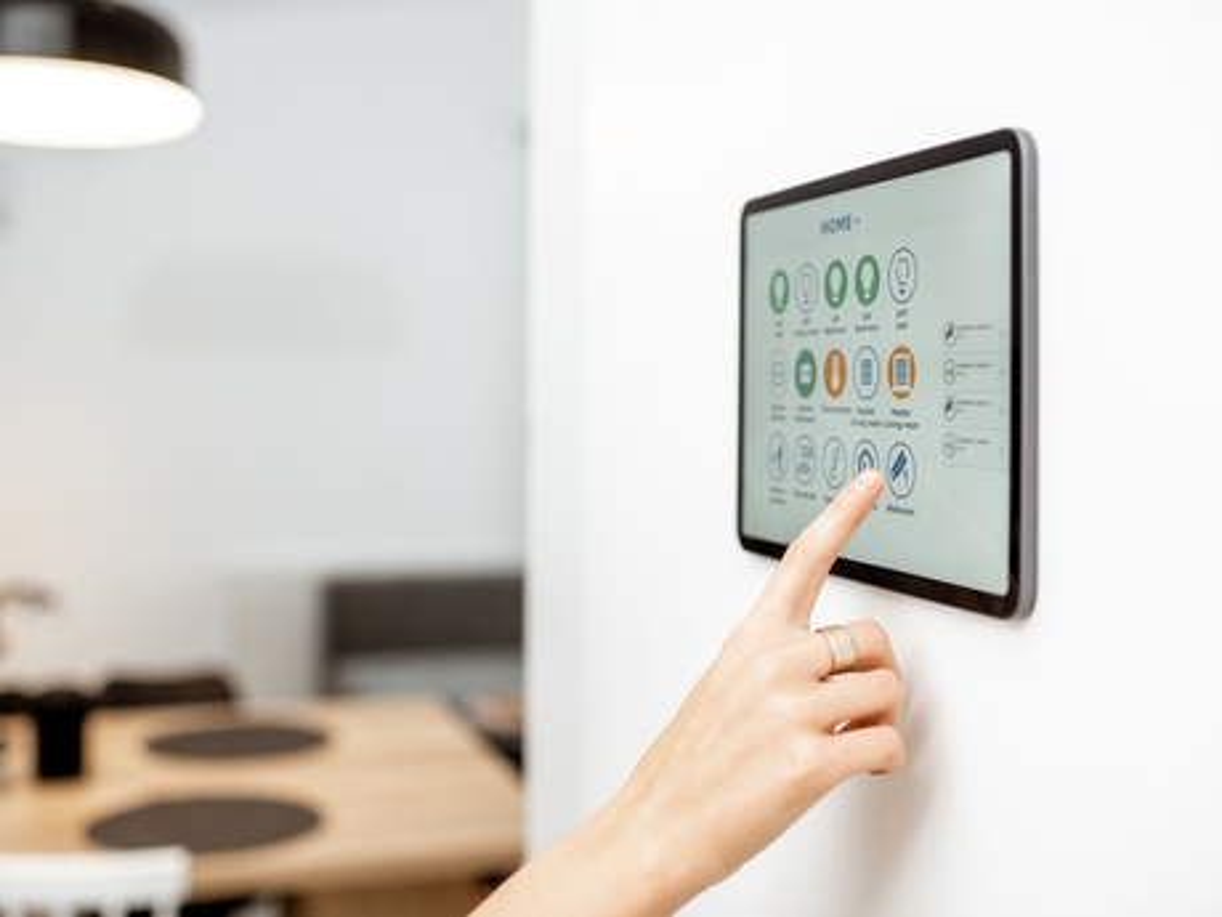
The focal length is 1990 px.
Question: Does point (742,6) lie farther from the camera than the dark oval placemat near (205,825)?
Answer: Nope

Question: I'm trying to figure out if point (819,89) or point (1101,3) is closer to the camera. Which? Reply in plain English.
Answer: Of point (819,89) and point (1101,3), the camera is closer to point (1101,3).

Question: I'd like the distance from the camera to point (798,758). Reply in plain English.
Answer: The depth at point (798,758) is 1.36 m.

Question: Calculate the distance from the dark oval placemat near (205,825) to point (742,6). Reply in plain English.
Answer: Straight-line distance, the dark oval placemat near (205,825) to point (742,6): 1.92 m.

Question: Measure point (1101,3) to point (819,89), straight line. Reply in plain English.
Answer: The estimated distance from point (819,89) to point (1101,3) is 0.33 m.

